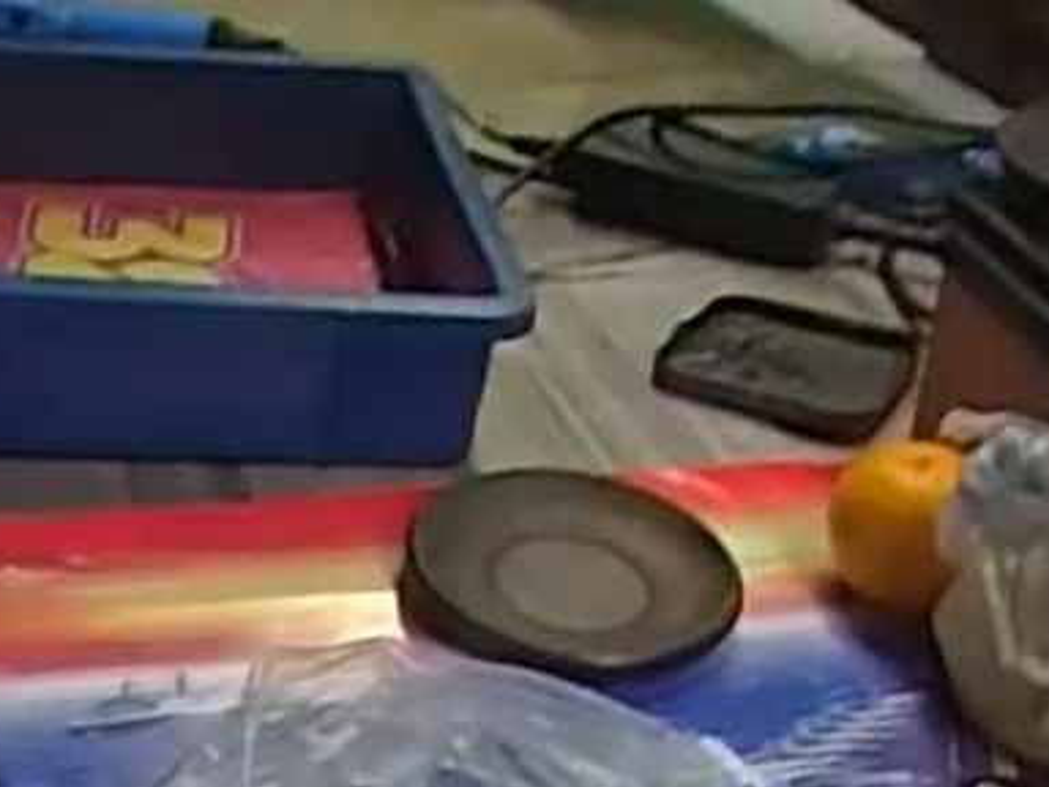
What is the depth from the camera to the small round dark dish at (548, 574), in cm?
67.1
